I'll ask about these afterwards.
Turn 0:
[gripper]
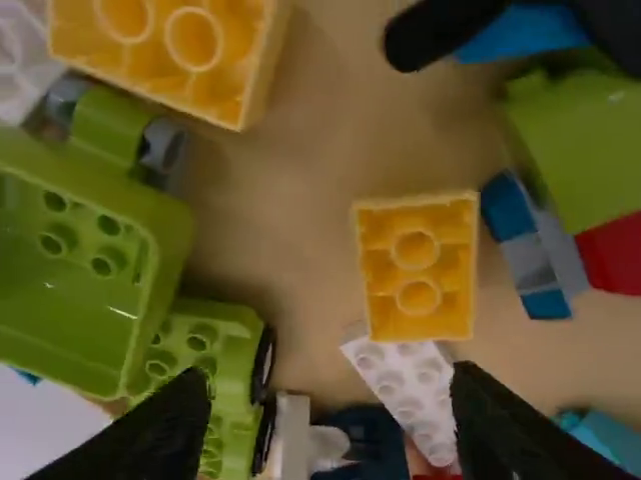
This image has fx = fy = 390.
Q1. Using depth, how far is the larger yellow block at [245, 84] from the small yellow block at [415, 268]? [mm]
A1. 69 millimeters

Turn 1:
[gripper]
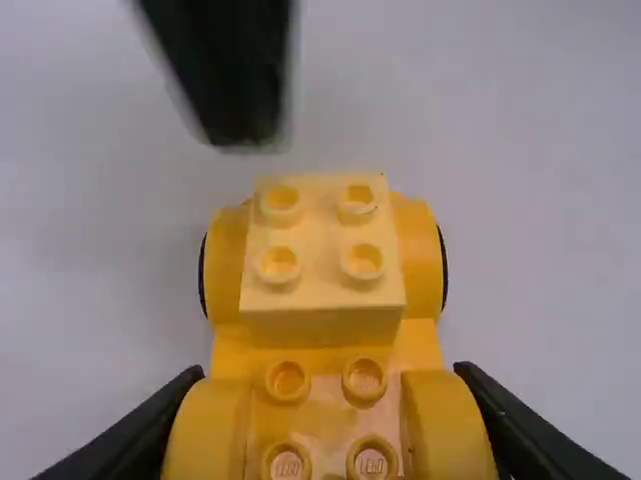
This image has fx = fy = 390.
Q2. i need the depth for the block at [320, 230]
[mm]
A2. 84 millimeters

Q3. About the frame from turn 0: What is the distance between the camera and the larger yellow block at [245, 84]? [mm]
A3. 98 millimeters

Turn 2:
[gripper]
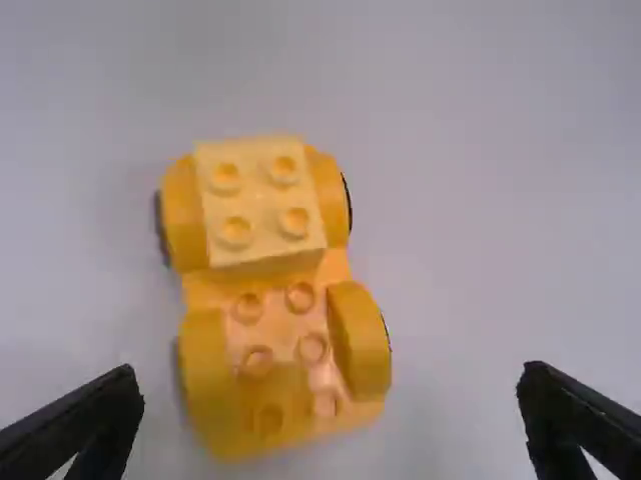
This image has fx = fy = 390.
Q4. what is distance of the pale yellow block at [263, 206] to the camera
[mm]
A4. 106 millimeters

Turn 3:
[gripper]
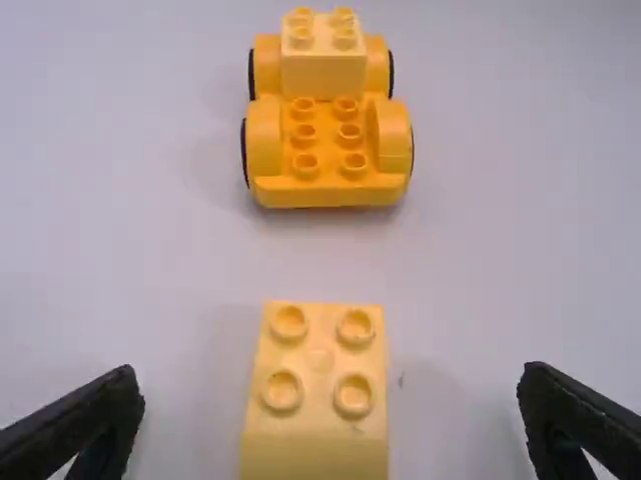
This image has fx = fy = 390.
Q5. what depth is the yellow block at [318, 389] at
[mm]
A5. 87 millimeters

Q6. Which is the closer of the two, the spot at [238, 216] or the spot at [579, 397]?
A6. the spot at [579, 397]

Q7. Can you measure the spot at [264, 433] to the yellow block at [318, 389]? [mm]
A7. 14 millimeters

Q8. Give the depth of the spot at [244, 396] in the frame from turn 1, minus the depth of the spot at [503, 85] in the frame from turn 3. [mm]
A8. -127 millimeters

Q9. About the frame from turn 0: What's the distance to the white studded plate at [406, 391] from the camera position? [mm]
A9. 157 millimeters

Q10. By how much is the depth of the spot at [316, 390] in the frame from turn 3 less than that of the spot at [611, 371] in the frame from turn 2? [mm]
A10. 63 millimeters

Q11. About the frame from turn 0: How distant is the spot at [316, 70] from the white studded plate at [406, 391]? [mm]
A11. 123 millimeters

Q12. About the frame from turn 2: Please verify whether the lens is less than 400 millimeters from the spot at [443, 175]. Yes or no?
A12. yes

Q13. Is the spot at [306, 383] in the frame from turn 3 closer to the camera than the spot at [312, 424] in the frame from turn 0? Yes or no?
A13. yes

